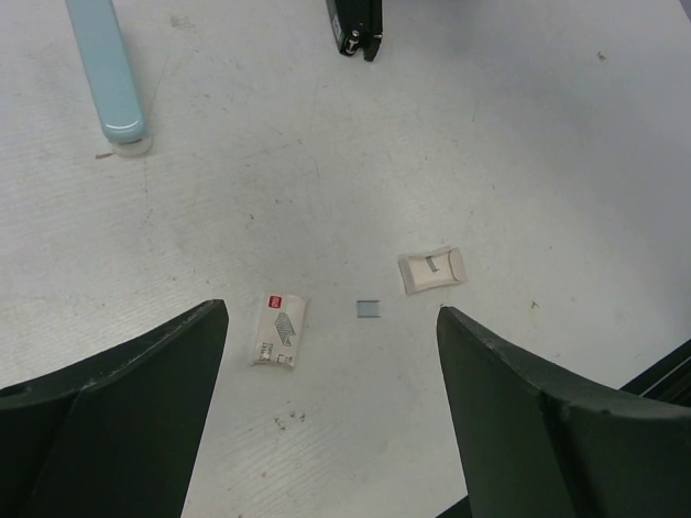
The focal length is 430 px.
Query: Report the depth value at pixel (51, 364). Reply in plain English.
Result: Its depth is about 10.8 inches.
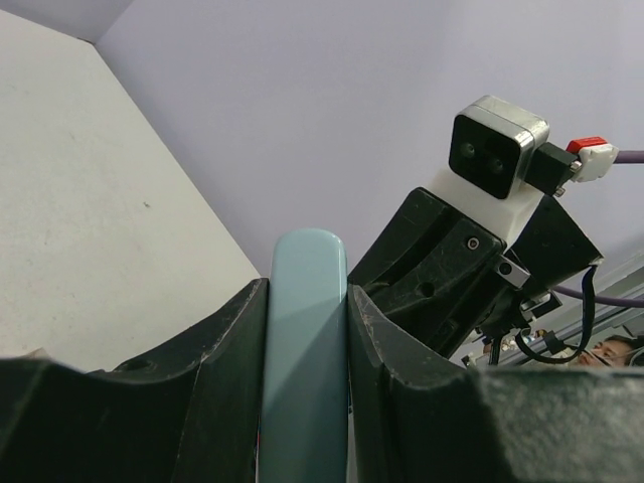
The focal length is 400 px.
Query: Report the depth value at pixel (345, 228). Reply in plain English.
Result: Its depth is about 31.9 inches.
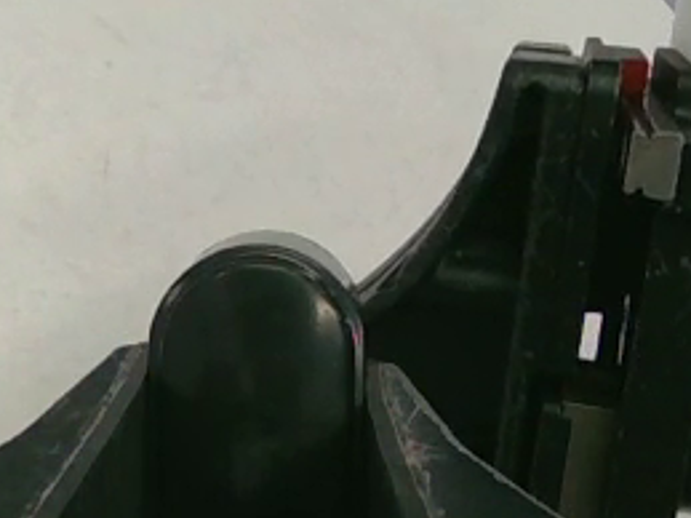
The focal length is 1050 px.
Query: Report the depth value at pixel (169, 126). Reply in plain English.
Result: Its depth is about 19.5 inches.
